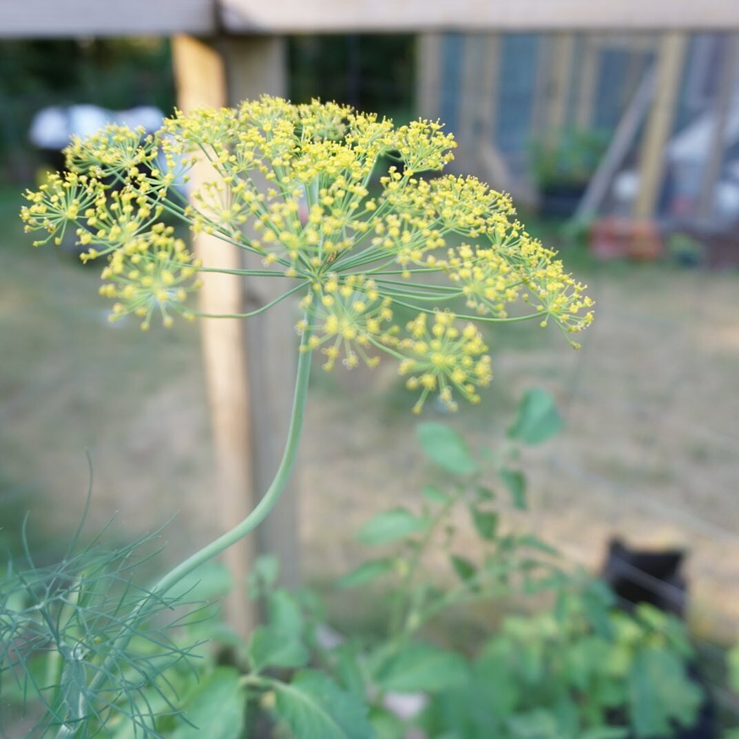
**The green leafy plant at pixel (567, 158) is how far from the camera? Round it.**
4.5m

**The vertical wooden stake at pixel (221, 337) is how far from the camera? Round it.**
1.4m

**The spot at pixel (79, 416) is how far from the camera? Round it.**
2.6m

